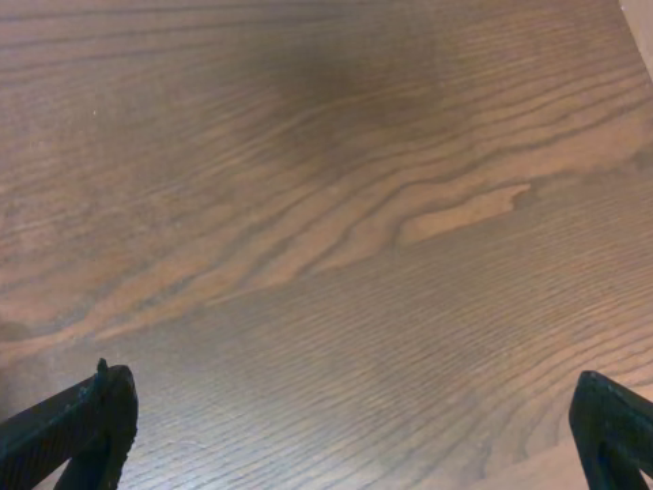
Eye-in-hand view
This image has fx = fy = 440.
[INFO] real distance the spot at [633, 72] to the spot at [459, 70]: 6.6 in
[INFO] farther target (the spot at [570, 112], the spot at [174, 237]): The spot at [570, 112]
[INFO] sensor-to-spot at [191, 139] distance: 12.9 in
[INFO] 3D distance between the spot at [570, 112] and the spot at [191, 139]: 12.4 in
[INFO] closest to lens, the spot at [459, 70] or the spot at [191, 338]: The spot at [191, 338]
[INFO] camera range to the spot at [633, 72]: 14.9 in
[INFO] distance from camera to the spot at [616, 373]: 13.2 in
